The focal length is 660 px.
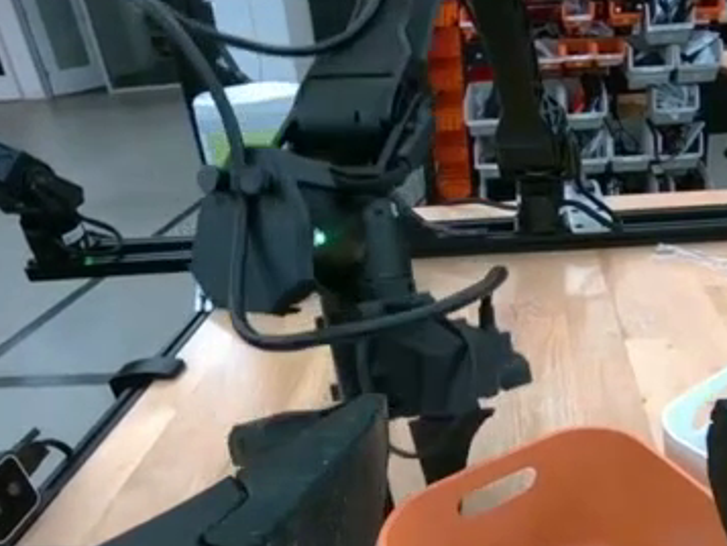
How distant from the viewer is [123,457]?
511mm

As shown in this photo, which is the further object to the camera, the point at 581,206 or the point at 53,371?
the point at 53,371

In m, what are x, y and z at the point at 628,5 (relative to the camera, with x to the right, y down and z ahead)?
(0.848, -0.862, 2.019)

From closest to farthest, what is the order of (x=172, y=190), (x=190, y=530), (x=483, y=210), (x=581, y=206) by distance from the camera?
(x=190, y=530), (x=581, y=206), (x=483, y=210), (x=172, y=190)

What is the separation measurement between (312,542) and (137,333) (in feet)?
8.592

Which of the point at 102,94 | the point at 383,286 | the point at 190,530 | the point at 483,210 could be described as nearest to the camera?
the point at 190,530

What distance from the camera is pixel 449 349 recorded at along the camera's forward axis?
319 millimetres

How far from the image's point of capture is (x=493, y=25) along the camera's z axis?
580 mm

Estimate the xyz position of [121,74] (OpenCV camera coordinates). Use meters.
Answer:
(-1.988, -1.666, 6.032)

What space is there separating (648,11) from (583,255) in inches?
63.55

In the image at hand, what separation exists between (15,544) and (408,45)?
38.7 centimetres

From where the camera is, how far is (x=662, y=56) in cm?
200.6

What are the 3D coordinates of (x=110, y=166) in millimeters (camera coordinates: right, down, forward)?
(-1499, -645, 4351)

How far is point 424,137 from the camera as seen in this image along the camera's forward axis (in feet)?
1.206

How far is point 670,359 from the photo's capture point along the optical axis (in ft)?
1.648

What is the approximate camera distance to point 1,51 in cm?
579.8

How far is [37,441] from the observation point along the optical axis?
493 mm

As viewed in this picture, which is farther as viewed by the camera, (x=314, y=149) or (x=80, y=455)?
(x=80, y=455)

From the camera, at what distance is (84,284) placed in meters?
3.021

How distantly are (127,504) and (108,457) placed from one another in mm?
63

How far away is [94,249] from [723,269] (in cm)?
74.4

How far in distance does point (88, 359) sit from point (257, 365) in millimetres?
2015

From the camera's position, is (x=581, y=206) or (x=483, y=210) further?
(x=483, y=210)
